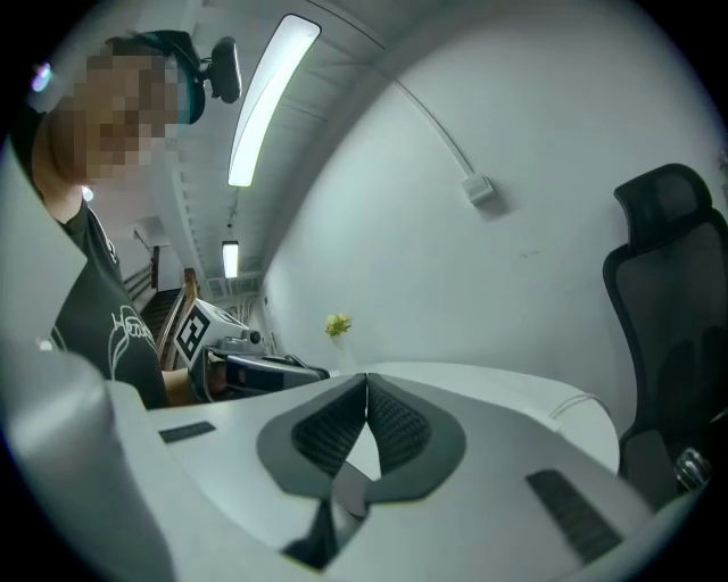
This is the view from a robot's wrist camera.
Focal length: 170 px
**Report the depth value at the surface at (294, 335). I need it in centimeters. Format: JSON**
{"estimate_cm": 222.3}

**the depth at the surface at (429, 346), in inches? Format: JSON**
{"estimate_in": 29.8}

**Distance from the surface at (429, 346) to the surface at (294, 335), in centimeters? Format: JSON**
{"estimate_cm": 198.5}

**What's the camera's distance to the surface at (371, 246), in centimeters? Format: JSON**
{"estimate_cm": 94.7}

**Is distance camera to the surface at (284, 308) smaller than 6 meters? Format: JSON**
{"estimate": true}

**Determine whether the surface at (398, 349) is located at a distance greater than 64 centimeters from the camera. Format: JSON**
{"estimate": true}

